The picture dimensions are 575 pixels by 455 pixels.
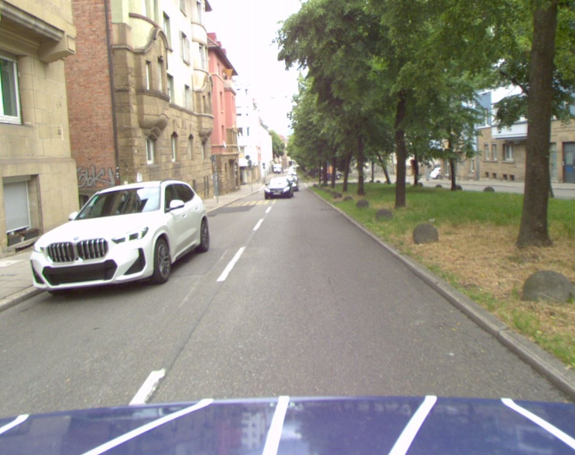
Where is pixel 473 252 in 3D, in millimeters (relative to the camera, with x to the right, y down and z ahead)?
(3358, 425, 8002)

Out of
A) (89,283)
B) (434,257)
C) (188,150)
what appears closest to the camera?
(89,283)

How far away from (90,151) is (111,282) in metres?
13.6

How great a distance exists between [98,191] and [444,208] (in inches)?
530

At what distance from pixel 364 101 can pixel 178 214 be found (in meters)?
6.54

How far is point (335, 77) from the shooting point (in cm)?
1369

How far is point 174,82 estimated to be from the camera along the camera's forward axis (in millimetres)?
24093

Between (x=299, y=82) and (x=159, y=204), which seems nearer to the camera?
(x=159, y=204)

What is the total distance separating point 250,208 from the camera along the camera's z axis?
22647 mm

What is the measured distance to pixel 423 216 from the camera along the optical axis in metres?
12.6

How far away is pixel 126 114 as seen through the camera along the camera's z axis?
677 inches

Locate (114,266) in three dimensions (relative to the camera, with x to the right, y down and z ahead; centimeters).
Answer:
(-235, 50, 596)

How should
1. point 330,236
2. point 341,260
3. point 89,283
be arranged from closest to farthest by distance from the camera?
point 89,283 → point 341,260 → point 330,236

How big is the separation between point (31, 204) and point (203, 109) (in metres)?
20.4

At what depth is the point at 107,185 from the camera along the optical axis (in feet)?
58.4

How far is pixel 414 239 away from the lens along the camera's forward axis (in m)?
10.0

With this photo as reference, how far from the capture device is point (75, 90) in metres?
17.1

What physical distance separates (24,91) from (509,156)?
3755cm

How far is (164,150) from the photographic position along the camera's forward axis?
2166 cm

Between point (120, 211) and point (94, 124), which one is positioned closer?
point (120, 211)

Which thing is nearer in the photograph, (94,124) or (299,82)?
(94,124)

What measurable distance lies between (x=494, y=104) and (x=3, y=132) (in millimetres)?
36920

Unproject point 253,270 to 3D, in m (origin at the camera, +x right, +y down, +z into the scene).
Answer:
(-0.62, 0.72, 7.86)
